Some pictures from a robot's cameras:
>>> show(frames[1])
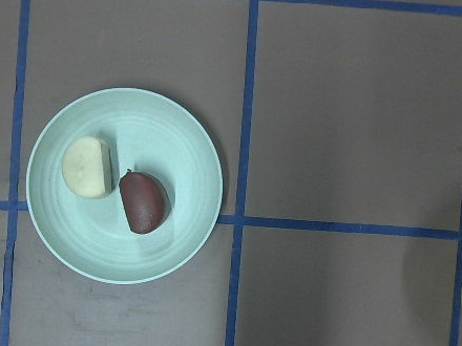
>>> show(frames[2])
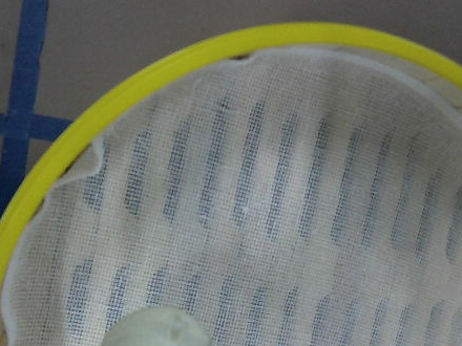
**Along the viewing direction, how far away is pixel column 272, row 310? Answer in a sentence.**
The camera is 0.203 m from pixel column 272, row 310.

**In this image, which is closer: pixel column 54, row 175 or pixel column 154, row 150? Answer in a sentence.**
Pixel column 54, row 175 sits closer.

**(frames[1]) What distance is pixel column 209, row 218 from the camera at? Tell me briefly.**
Looks like 0.501 m.

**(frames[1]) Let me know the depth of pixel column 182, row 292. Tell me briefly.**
About 0.519 m from the camera.

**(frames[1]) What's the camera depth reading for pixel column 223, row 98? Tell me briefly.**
Roughly 0.527 m from the viewpoint.

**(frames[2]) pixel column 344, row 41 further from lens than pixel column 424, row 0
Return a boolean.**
False

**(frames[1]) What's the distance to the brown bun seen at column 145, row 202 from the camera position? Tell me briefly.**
Looks like 0.475 m.

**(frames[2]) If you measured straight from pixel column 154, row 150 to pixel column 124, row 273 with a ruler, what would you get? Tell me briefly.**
0.050 m or so.

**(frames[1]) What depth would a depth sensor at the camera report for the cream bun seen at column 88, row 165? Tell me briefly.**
Roughly 0.478 m.

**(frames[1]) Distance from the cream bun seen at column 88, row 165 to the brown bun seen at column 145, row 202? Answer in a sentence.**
It comes to 0.067 m.

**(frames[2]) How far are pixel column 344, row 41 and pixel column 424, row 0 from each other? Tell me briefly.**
Just about 0.092 m.

